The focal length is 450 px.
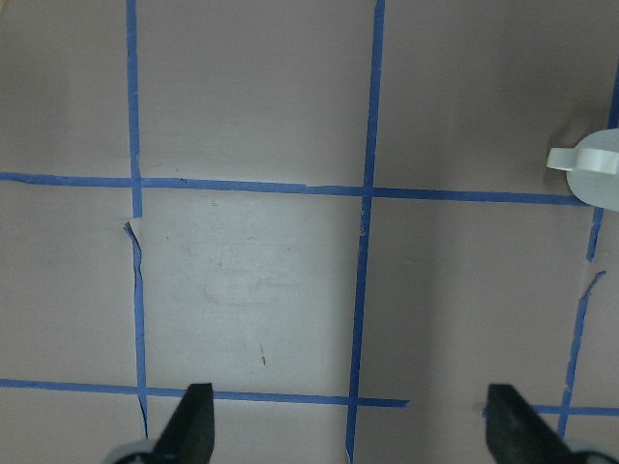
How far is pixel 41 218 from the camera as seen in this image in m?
0.47

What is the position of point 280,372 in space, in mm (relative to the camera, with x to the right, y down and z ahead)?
(-36, 156, 502)

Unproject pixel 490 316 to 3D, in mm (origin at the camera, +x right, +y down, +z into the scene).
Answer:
(194, 90, 487)

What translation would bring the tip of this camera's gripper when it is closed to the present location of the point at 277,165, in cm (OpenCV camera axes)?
(-4.8, -12.7, 30.0)

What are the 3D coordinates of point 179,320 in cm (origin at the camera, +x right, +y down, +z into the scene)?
(-14.6, 9.5, 49.2)

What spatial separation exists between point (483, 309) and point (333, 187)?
0.690 ft

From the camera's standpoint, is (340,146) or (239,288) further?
(239,288)

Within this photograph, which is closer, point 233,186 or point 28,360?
point 233,186

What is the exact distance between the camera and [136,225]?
474 mm

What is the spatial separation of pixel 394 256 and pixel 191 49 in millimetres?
292

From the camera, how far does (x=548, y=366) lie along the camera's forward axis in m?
0.50

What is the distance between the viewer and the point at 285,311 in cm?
48.9

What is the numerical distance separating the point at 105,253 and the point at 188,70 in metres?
0.21

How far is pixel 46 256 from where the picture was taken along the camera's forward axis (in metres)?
0.48

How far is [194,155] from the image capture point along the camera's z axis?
0.46m

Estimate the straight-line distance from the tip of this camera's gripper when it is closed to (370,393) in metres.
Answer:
0.37

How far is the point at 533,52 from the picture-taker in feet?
1.43

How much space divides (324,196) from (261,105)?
111 millimetres

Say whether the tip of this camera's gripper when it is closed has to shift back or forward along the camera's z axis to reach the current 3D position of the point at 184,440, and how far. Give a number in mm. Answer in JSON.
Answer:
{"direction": "back", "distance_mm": 46}

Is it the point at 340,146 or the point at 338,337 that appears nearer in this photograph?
the point at 340,146

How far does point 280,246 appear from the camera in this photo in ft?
1.56

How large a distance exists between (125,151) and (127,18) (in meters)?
0.13

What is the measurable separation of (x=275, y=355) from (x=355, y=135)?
0.831 ft

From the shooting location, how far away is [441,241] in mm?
472

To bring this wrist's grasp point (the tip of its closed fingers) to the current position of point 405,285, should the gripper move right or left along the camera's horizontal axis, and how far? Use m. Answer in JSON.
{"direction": "right", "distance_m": 0.088}
